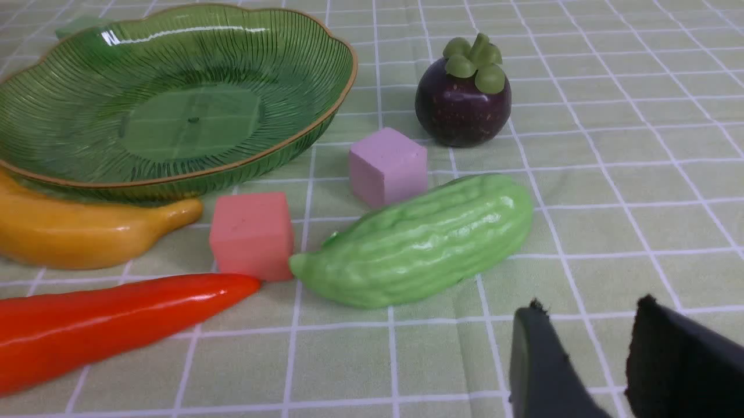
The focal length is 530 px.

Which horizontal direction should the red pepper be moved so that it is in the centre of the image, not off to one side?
right
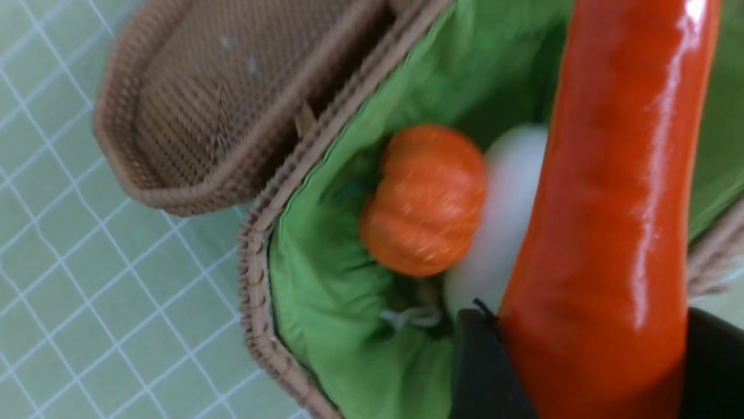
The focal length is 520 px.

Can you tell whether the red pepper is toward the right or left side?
right
